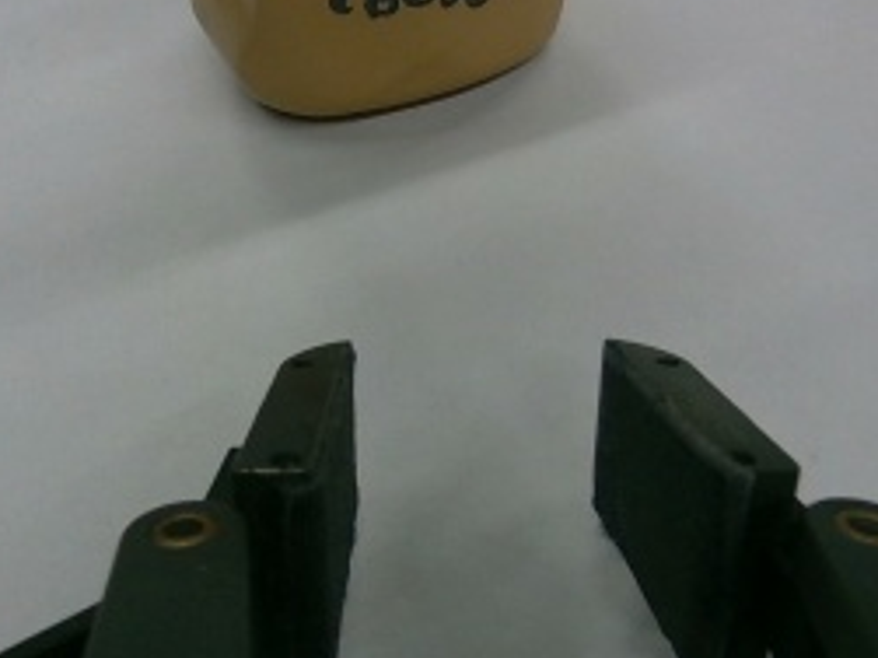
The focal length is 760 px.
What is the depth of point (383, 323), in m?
0.14
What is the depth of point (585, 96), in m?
0.17
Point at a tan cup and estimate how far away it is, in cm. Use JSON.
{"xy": [362, 22], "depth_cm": 14.7}
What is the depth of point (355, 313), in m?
0.15
